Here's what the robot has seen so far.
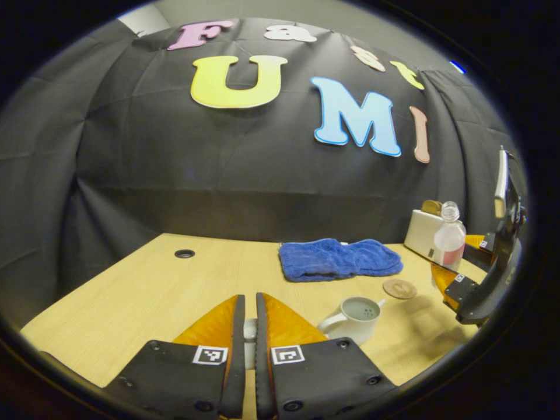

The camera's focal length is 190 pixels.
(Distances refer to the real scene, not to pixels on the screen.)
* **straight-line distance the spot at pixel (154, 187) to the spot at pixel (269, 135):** 0.433 m
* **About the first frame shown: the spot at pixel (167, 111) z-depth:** 0.461 m
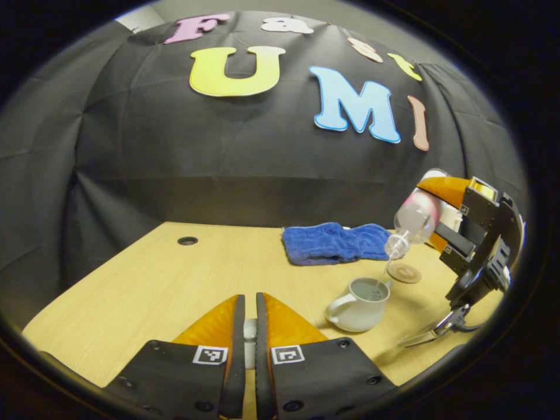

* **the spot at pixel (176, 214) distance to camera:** 0.589 m
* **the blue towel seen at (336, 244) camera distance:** 0.453 m
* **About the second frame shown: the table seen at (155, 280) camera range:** 0.261 m
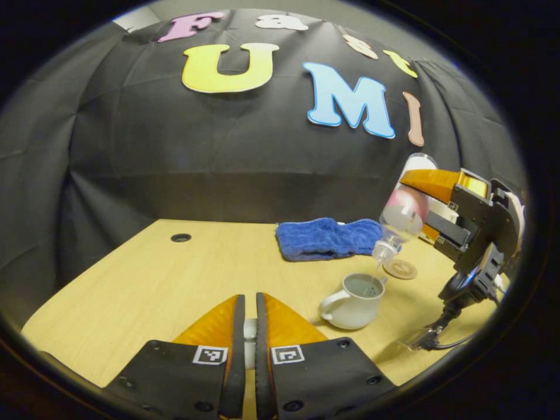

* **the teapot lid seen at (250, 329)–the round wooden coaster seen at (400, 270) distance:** 0.423 m
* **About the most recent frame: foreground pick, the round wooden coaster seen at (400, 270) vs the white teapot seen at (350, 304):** the white teapot
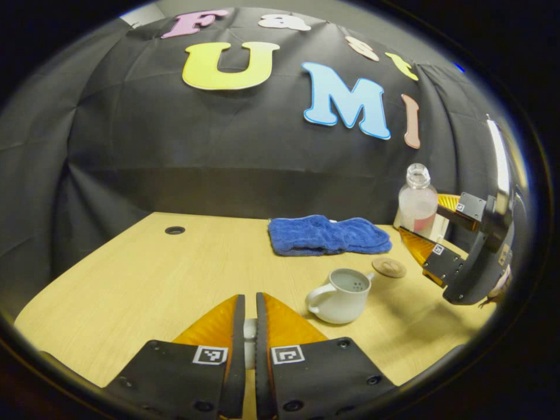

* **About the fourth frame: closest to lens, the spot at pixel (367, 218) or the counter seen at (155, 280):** the counter seen at (155, 280)
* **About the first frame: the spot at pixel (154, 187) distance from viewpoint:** 0.520 m
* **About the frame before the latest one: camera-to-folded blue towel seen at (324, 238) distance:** 0.462 m
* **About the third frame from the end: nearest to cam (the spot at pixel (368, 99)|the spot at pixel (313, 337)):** the spot at pixel (313, 337)
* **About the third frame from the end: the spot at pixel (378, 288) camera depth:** 0.226 m
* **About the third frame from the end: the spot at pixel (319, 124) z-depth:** 0.567 m
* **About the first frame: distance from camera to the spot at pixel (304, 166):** 0.596 m
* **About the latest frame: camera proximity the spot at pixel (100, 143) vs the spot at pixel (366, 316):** the spot at pixel (366, 316)
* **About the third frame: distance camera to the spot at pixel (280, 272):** 0.358 m
